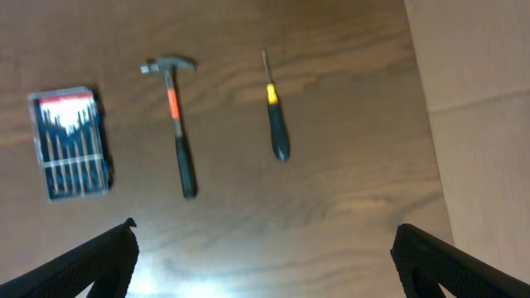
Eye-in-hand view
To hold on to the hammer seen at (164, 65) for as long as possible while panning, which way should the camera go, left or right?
Left

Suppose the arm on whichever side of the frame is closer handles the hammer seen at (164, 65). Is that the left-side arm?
Yes

